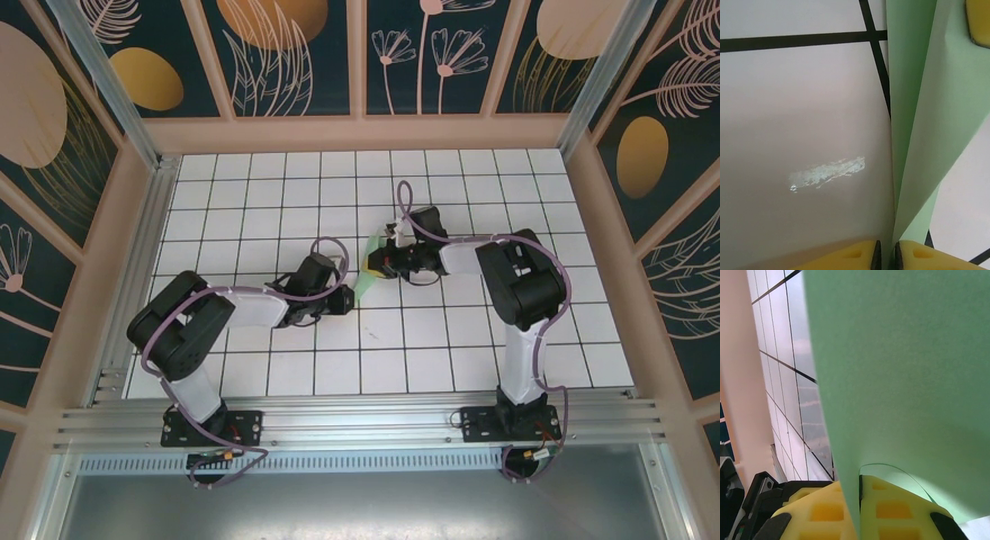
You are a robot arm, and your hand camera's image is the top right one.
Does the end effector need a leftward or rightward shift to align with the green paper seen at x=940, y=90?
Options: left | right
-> right
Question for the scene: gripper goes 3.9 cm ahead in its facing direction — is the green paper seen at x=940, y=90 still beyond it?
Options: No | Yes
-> No
